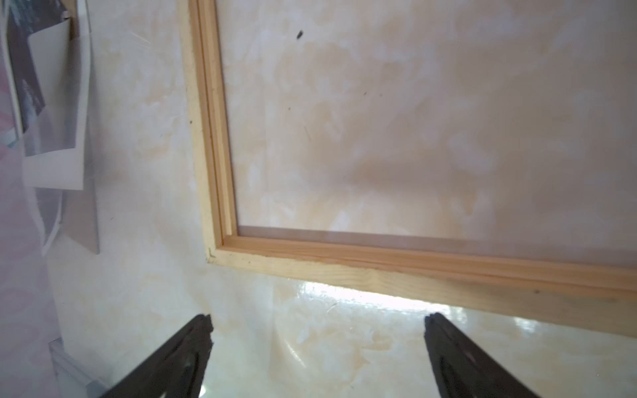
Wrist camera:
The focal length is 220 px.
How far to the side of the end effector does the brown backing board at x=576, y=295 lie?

Right: 0.112 m

